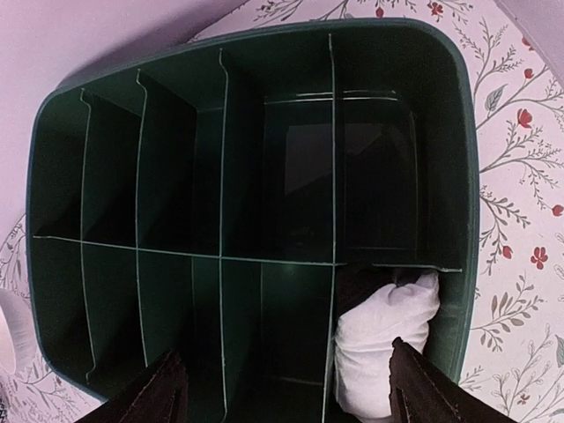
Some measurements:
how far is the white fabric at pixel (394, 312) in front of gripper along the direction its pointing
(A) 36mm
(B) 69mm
A

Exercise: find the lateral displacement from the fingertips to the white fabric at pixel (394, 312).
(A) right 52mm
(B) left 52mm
A

